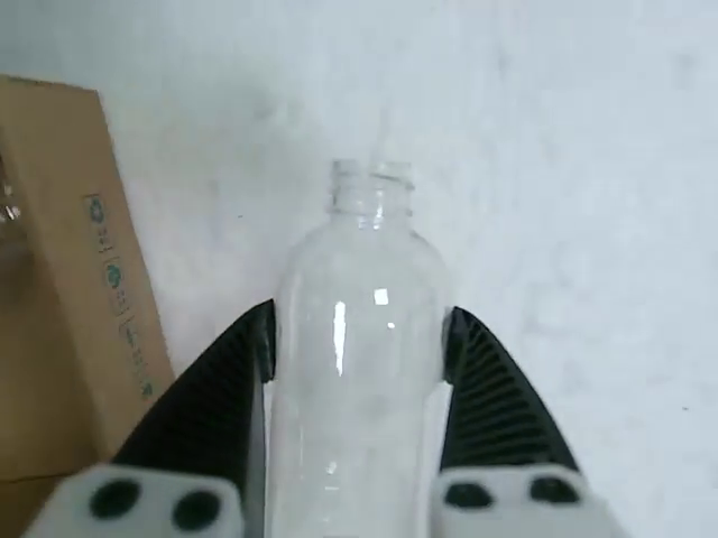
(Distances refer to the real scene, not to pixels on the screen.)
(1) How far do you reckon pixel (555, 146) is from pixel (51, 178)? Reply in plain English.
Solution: Looks like 164 millimeters.
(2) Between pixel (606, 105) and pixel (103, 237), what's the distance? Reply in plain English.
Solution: Around 179 millimeters, point to point.
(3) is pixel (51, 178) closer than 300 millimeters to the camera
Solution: Yes
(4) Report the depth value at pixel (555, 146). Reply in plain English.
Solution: Roughly 180 millimeters.
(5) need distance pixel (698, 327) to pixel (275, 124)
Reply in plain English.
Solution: My estimate is 176 millimeters.
